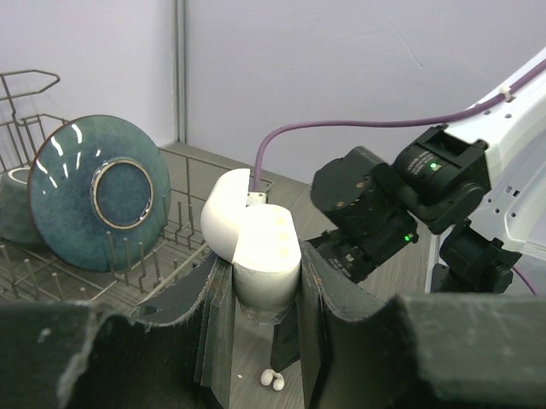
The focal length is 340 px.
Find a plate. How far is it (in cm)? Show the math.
Location: (99, 182)
Opposite edges: (98, 115), (98, 271)
Span in the image = 271 − 115 = 156 px
True span ≈ 20.1 cm
Depth = focal length × true span / span in the image = 340 × 20.1 / 156 = 43.8 cm
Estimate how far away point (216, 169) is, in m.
0.838
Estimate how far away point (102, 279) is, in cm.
47.2
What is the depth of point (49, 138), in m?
0.381
